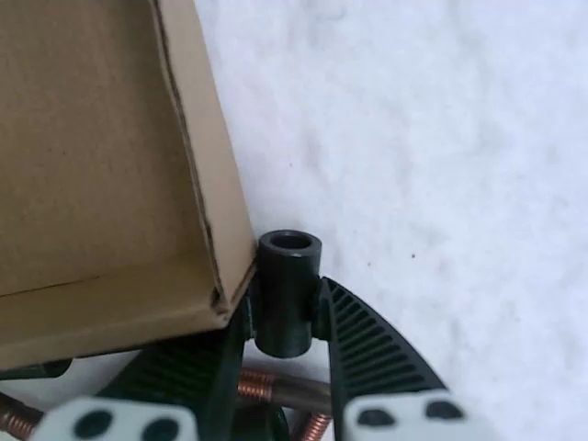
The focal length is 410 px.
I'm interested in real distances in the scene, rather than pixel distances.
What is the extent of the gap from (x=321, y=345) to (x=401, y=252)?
0.040 meters

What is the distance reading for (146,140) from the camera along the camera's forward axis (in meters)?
0.117

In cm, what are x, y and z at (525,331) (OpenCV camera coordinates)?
(6.9, 3.5, 13.1)

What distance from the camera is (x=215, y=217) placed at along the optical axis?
92mm

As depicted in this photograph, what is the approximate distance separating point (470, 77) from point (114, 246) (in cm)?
11.2

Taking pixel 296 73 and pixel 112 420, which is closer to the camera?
pixel 112 420

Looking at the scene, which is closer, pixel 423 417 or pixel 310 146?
pixel 423 417

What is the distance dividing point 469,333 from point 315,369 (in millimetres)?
51

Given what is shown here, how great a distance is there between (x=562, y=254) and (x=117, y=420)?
122 millimetres

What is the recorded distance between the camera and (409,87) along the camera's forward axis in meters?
0.111

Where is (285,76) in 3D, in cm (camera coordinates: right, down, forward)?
(-0.5, -3.9, 11.1)

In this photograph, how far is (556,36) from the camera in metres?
0.106

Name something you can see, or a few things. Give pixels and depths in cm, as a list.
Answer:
- upright black sleeve [287, 285]: 11.3 cm

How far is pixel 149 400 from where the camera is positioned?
7.8cm

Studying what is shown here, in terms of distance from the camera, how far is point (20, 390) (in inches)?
5.78

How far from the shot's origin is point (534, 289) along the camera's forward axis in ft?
0.415

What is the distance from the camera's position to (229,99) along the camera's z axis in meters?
0.113
